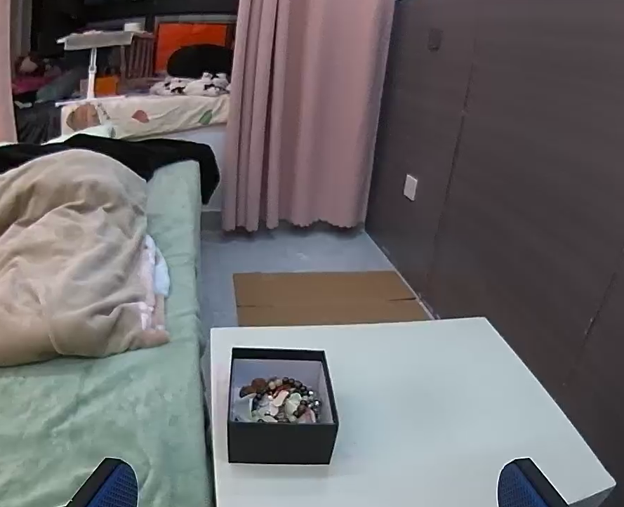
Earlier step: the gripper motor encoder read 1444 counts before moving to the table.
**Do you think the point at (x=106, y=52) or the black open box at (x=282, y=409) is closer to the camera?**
black open box at (x=282, y=409)

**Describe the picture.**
A bedroom with a green-covered bed and a beige blanket on the left, a white table holding an open black box of beads in front, and pink curtains and a dark wall behind.

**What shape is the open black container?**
A square box

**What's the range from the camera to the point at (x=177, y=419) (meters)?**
0.435

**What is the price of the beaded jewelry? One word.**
Unknown

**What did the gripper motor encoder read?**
1444 counts

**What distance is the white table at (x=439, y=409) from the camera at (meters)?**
0.480

